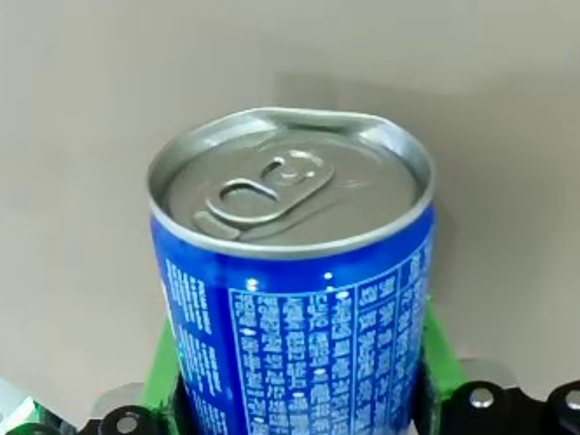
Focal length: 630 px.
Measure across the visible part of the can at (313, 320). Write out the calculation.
Physical span ≈ 4.7 cm
Endpoints: (169, 327), (424, 316)
Span in the image = √((424 − 169)² + (327 − 316)²) = 255 px
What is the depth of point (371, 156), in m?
0.112
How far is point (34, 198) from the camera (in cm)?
22.3
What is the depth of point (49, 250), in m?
0.234
